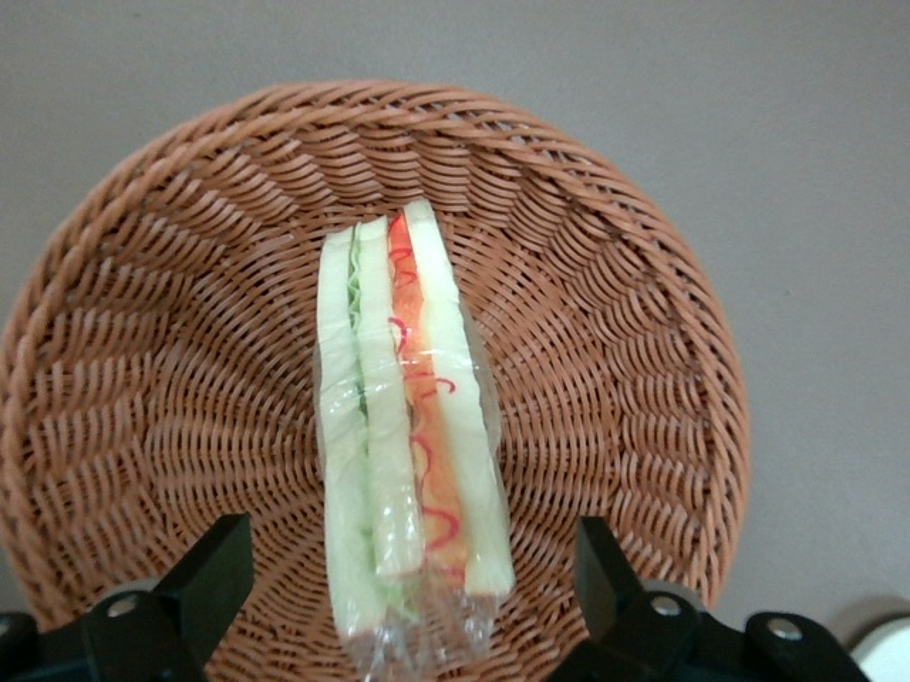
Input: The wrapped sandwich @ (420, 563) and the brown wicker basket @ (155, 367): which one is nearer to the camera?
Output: the wrapped sandwich
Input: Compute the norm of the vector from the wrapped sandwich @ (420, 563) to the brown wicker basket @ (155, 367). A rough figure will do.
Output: 171 mm
